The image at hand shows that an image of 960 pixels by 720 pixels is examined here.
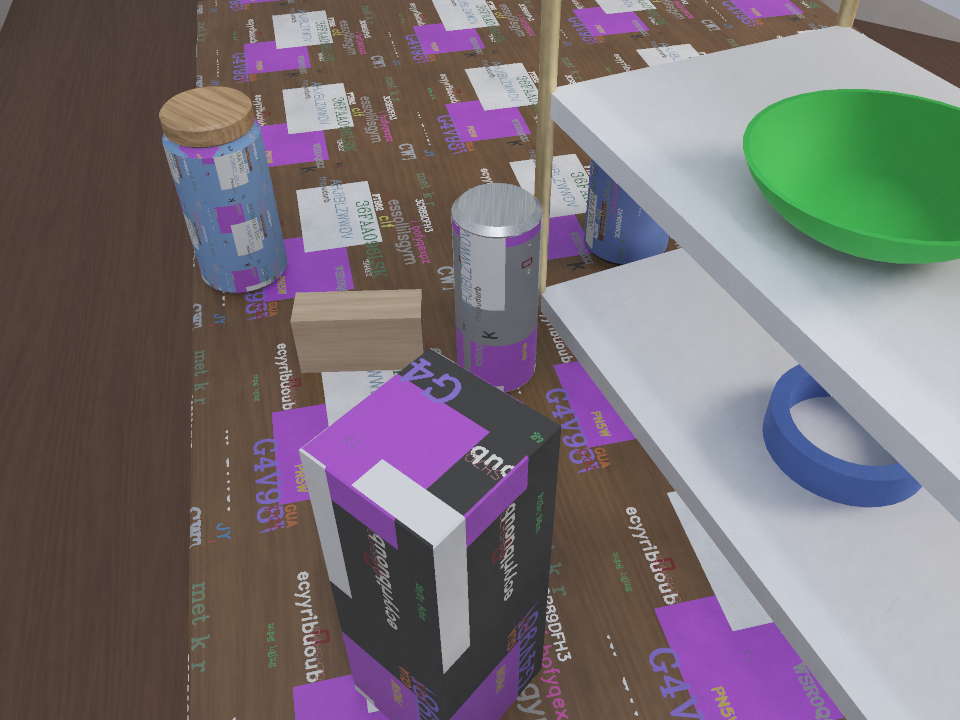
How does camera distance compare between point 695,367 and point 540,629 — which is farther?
point 695,367

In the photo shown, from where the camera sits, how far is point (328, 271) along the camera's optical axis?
2.224ft

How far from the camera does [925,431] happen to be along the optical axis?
32.7 centimetres

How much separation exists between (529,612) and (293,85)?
0.686 m

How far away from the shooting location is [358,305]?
57.6cm

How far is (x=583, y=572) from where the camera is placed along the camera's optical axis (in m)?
0.482

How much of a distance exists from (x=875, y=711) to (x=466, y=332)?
0.301m

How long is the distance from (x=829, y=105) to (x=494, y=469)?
0.288 metres

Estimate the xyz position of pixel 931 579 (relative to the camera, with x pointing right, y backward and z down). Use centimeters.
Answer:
(23.7, -45.9, 11.5)

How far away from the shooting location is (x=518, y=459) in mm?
302

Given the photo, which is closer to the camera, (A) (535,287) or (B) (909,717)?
(B) (909,717)

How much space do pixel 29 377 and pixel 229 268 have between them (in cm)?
122.1

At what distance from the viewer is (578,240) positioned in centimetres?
70.3

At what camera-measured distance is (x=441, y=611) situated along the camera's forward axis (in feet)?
1.001

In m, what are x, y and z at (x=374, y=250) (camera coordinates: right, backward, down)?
(-0.084, -0.697, -0.087)

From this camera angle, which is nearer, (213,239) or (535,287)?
(535,287)

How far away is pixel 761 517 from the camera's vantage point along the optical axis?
488mm
